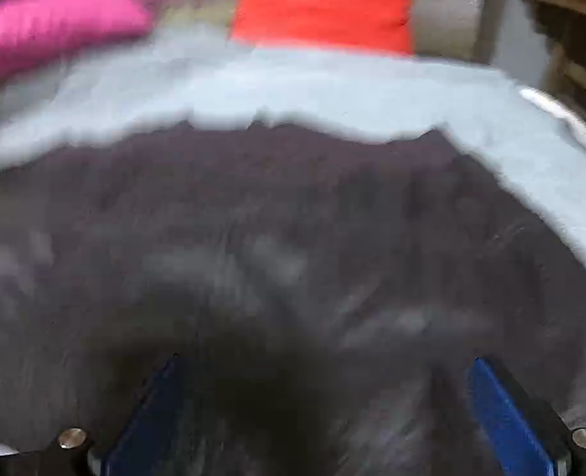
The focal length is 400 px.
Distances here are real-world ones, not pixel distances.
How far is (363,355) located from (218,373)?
0.200 ft

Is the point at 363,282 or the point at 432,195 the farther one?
the point at 432,195

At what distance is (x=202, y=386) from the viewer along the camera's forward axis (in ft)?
0.495

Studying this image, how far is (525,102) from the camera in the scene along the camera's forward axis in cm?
46.4

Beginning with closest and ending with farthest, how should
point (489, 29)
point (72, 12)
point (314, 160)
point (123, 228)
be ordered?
point (123, 228) → point (314, 160) → point (72, 12) → point (489, 29)

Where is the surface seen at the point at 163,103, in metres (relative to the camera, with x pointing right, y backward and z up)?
(-0.164, -0.457, 0.167)

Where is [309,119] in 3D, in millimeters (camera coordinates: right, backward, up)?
(15, -390, 121)

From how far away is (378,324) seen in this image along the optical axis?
172 millimetres

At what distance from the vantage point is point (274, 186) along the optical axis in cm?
26.1

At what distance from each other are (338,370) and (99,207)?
0.645ft

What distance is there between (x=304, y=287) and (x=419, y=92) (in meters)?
0.378

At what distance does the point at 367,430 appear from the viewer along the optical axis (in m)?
0.132

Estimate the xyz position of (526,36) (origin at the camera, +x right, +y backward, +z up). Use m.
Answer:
(0.582, -0.786, 0.521)

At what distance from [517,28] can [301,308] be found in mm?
992

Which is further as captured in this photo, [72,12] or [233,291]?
[72,12]

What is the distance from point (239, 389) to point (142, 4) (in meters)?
0.695

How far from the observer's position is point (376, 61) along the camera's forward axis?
0.573 metres

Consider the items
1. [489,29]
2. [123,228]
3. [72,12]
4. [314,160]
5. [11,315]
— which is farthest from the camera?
[489,29]

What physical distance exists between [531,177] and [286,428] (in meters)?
0.303

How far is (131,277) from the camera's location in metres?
0.200

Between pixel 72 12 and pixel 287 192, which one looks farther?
pixel 72 12

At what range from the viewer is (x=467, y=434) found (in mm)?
126

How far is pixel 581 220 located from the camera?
261mm
